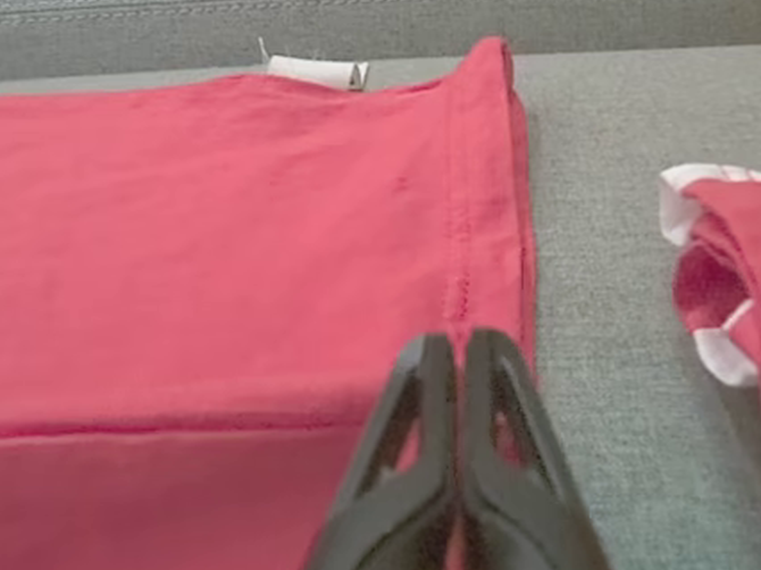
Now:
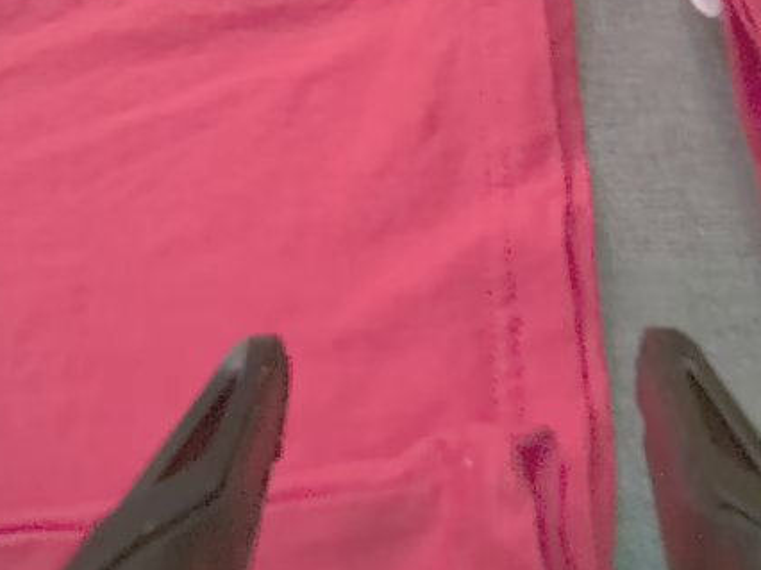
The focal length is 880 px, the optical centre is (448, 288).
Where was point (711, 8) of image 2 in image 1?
[732, 375]
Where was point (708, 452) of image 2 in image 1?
on the gripper
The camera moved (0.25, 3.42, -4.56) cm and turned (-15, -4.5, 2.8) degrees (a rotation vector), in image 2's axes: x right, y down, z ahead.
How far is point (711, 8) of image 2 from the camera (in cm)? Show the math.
In image 1: (732, 375)
Lens distortion: small
Without the rotation = (732, 375) rotated by (15, 4.5, -2.8) degrees = (813, 126)
Disparity in y = 126 - 8 = 118 px
Pixels from centre = 126 - 288 = -162 px
Depth = (focal length · move down - pixels from centre · move ahead) / disparity = (880 · 3.42 - (-162) · (-4.56)) / 118 = (3009.6 - 738.72) / 118 = 2270.88 / 118 = 19.2 cm
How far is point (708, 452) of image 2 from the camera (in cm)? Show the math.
In image 1: it moves with the camera, so can't triangulate
Estimated depth ≈ 8.8 cm
